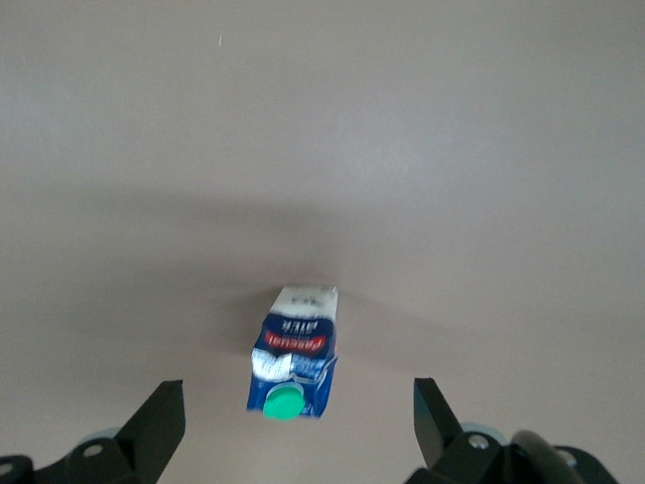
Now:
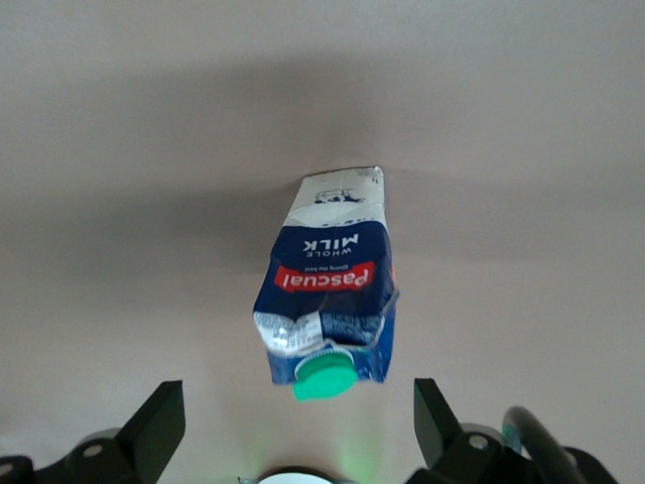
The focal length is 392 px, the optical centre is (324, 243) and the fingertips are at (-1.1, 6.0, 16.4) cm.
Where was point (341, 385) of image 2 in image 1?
[293, 411]
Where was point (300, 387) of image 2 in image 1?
[269, 405]
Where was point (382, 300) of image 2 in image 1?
[327, 357]
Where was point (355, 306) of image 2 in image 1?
[311, 356]
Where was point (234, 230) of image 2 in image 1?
[224, 314]
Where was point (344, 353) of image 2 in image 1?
[299, 388]
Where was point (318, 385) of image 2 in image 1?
[280, 407]
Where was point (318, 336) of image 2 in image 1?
[287, 370]
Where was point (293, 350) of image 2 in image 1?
[271, 377]
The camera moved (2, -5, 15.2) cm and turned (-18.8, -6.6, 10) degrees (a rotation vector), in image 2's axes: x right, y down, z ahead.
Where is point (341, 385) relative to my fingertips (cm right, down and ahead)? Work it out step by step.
Same point in image 1: (293, 411)
Lens distortion: small
Without the rotation = (293, 411) rotated by (18.8, 6.6, -10) degrees = (356, 272)
Disparity in y = 272 - 385 = -113 px
Pixels from centre = 272 - 243 = 29 px
Depth = (focal length × move down - pixels from centre × move ahead) / disparity = (392 × (-5) - 29 × 15.2) / (-113) = (-1960 - 440.8) / (-113) = -2400.8 / (-113) = 21.2 cm
Right of the camera = (x - centre x) × depth / focal length = (341 - 324) × 21.2 / 392 = 0.9 cm
Down from the camera = (y - centre y) × depth / focal length = (385 - 243) × 21.2 / 392 = 7.7 cm
From the fingertips = (right, down, depth) - fingertips = (0.9, 7.7, 21.2) - (-1.1, 6.0, 16.4) = (2.0, 1.7, 4.8) cm
If I closed now, would that point be between the fingertips? no
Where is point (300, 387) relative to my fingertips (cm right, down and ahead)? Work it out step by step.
Same point in image 1: (269, 405)
Lens distortion: small
Without the rotation = (269, 405) rotated by (18.8, 6.6, -10) degrees = (333, 271)
Disparity in y = 271 - 387 = -116 px
Pixels from centre = 271 - 243 = 28 px
Depth = (focal length × move down - pixels from centre × move ahead) / disparity = (392 × (-5) - 28 × 15.2) / (-116) = (-1960 - 425.6) / (-116) = -2385.6 / (-116) = 20.6 cm
Right of the camera = (x - centre x) × depth / focal length = (300 - 324) × 20.6 / 392 = -1.3 cm
Down from the camera = (y - centre y) × depth / focal length = (387 - 243) × 20.6 / 392 = 7.6 cm
From the fingertips = (right, down, depth) - fingertips = (-1.3, 7.6, 20.6) - (-1.1, 6.0, 16.4) = (-0.2, 1.6, 4.2) cm
If I closed now, would that point be between the fingertips? no
